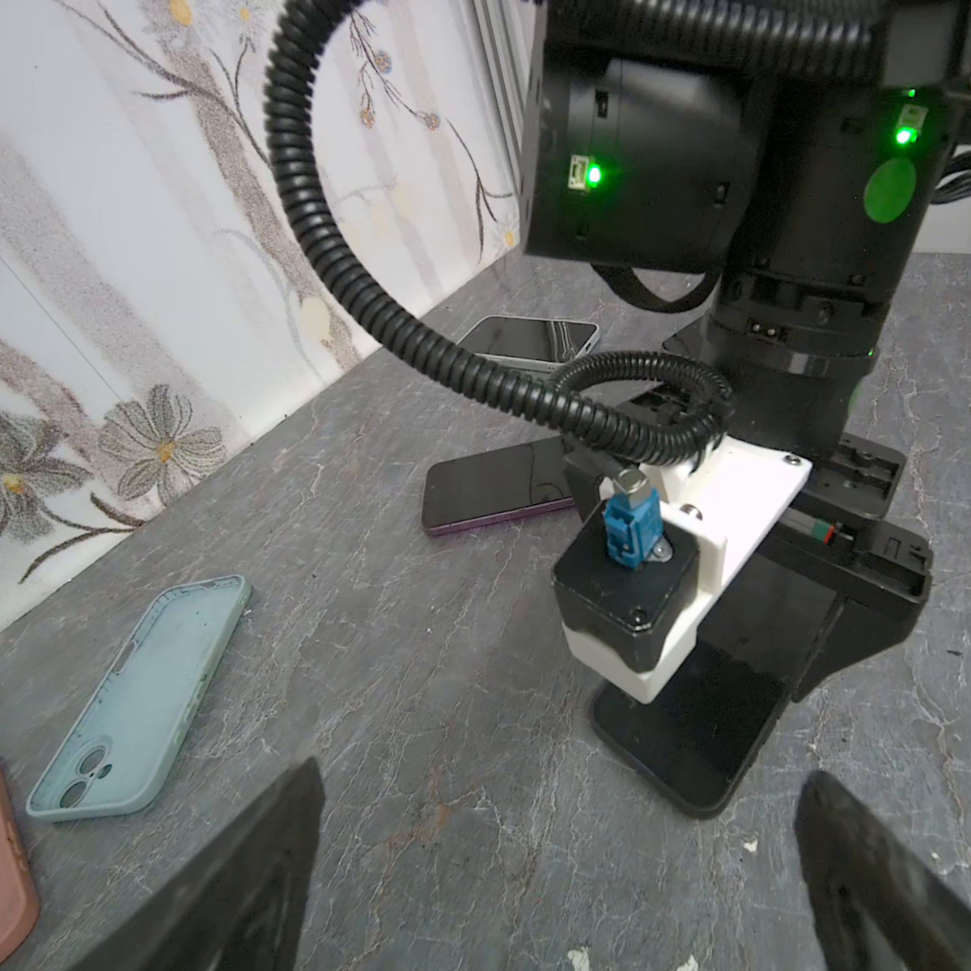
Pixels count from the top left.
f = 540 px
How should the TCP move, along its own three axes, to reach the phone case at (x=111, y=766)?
left 0.261 m, down 0.197 m and forward 0.156 m
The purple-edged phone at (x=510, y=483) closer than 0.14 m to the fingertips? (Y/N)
N
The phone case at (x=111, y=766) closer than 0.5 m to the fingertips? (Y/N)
Y
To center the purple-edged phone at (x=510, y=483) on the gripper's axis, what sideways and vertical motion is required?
left 0.031 m and down 0.098 m
